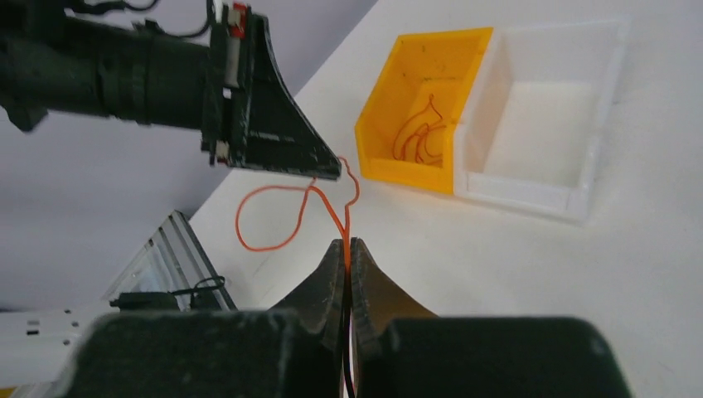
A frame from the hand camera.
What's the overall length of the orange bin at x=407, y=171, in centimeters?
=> 18.3 cm end to end.
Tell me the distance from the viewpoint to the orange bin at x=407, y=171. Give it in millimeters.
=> Roughly 398 mm from the viewpoint.
